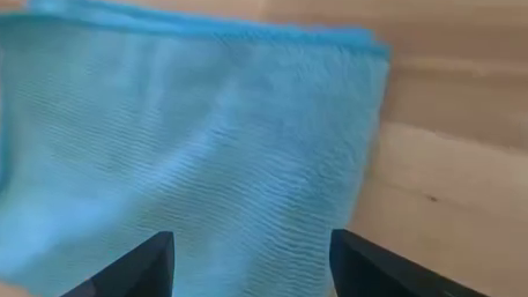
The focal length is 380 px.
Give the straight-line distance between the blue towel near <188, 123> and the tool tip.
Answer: 7.2 centimeters
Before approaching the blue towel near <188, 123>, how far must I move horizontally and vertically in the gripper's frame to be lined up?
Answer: 2.3 centimeters to the left and 2.3 centimeters up
